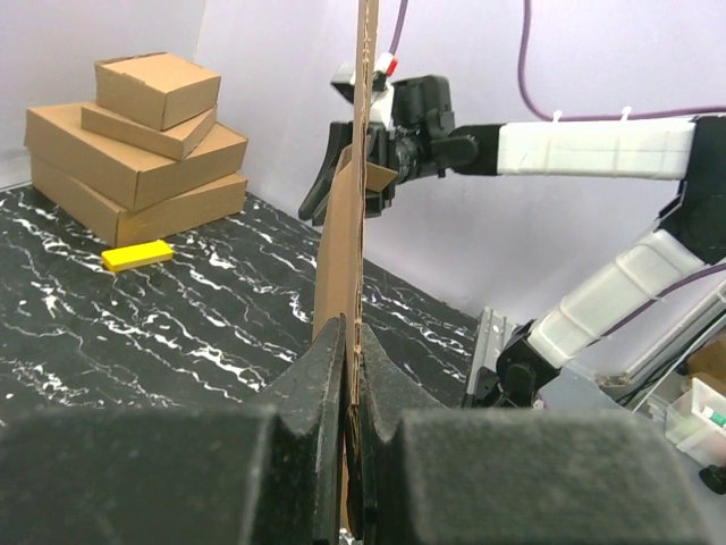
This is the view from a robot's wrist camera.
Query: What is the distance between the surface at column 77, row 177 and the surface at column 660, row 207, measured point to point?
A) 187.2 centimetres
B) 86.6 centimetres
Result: B)
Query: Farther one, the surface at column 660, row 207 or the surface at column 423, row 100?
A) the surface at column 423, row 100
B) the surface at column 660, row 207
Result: B)
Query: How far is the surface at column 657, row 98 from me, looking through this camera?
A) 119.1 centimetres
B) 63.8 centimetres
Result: B)
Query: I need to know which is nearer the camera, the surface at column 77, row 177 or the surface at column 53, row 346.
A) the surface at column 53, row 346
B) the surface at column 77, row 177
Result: A)
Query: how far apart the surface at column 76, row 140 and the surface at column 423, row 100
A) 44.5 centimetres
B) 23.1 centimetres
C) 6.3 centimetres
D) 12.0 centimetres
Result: A)
